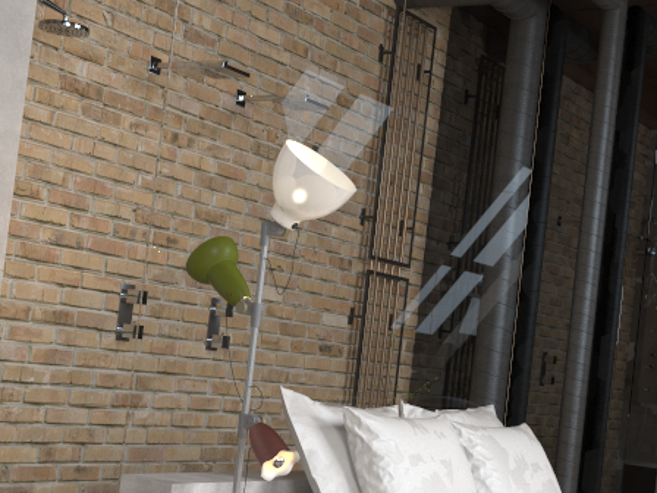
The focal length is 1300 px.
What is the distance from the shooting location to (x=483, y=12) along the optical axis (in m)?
5.99

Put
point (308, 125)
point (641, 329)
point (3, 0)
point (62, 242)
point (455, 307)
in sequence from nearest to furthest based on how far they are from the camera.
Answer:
point (3, 0) → point (308, 125) → point (62, 242) → point (455, 307) → point (641, 329)

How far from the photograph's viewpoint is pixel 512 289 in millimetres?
6413

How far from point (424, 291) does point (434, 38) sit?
108 centimetres

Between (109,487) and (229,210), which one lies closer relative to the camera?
(229,210)

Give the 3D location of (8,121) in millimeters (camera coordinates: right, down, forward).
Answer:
(-1092, -426, 4434)

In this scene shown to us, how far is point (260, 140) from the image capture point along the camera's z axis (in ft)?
15.1

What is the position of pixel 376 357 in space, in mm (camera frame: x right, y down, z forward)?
(196, 456, 5340)

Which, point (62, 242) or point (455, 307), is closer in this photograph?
point (62, 242)

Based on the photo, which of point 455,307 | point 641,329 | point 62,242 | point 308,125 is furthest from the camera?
point 641,329

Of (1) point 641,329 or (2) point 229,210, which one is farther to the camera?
(1) point 641,329

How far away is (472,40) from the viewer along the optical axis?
592 centimetres

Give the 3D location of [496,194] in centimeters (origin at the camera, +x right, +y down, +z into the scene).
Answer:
(80, -25, 621)

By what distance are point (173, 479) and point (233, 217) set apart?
36.9 inches

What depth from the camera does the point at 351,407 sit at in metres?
4.69

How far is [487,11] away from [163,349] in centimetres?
263

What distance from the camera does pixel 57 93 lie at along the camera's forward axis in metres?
5.22

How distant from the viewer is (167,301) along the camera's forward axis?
4206mm

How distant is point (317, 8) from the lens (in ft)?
15.9

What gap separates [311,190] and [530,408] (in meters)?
3.82

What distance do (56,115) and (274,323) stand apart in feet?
4.28

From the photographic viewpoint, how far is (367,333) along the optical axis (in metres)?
5.27

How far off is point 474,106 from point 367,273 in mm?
1153
